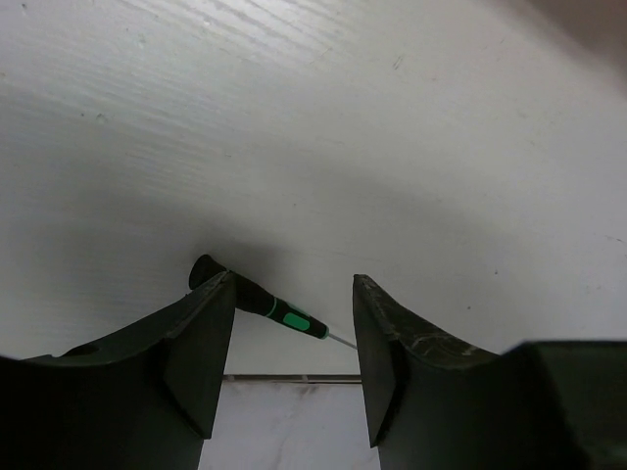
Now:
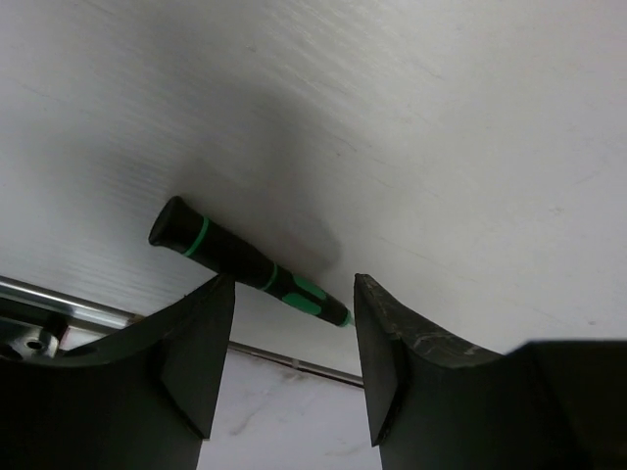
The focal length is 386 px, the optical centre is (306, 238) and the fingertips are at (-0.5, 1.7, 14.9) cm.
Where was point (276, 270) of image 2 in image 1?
[276, 301]
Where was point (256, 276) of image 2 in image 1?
[261, 307]
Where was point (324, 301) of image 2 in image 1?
[310, 318]
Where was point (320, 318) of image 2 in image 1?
[308, 334]
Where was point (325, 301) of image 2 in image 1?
[310, 319]
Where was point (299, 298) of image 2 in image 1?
[293, 317]
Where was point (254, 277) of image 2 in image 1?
[260, 307]
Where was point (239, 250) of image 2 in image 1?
[248, 290]
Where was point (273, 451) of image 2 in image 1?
out of view
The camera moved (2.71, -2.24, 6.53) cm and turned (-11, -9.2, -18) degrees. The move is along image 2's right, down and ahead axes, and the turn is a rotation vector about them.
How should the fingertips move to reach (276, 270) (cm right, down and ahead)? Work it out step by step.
Same point in image 1: (276, 301)
Lens distortion: small
Without the rotation = (276, 301) rotated by (11, 9.2, 18) degrees = (331, 225)
Parallax in x = 331 - 276 = 55 px
Pixels from centre = 331 - 306 = 25 px
Depth = (focal length × move right - pixels from centre × move ahead) / parallax = (386 × 2.71 - 25 × 6.53) / 55 = (1046.06 - 163.25) / 55 = 882.81 / 55 = 16.1 cm
Right of the camera = (x - centre x) × depth / focal length = (276 - 306) × 16.1 / 386 = -1.3 cm
Down from the camera = (y - centre y) × depth / focal length = (270 - 238) × 16.1 / 386 = 1.3 cm
Offset = (right, down, depth) - fingertips = (-1.3, 1.3, 16.1) - (-0.5, 1.7, 14.9) = (-0.8, -0.4, 1.2) cm
Would closing now pinch that exact spot? maybe
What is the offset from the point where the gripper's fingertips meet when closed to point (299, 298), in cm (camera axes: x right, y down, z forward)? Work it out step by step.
Same point in image 1: (293, 317)
Lens distortion: small
Without the rotation = (293, 317) rotated by (11, 9.2, 18) degrees = (342, 245)
Parallax in y = 245 - 298 = -53 px
Pixels from centre = 245 - 238 = 7 px
Depth = (focal length × move down - pixels from centre × move ahead) / parallax = (386 × (-2.24) - 7 × 6.53) / (-53) = (-864.64 - 45.71) / (-53) = -910.35 / (-53) = 17.2 cm
Right of the camera = (x - centre x) × depth / focal length = (299 - 306) × 17.2 / 386 = -0.3 cm
Down from the camera = (y - centre y) × depth / focal length = (298 - 238) × 17.2 / 386 = 2.7 cm
Offset = (right, down, depth) - fingertips = (-0.3, 2.7, 17.2) - (-0.5, 1.7, 14.9) = (0.2, 1.0, 2.3) cm
Would closing now pinch that exact spot? no
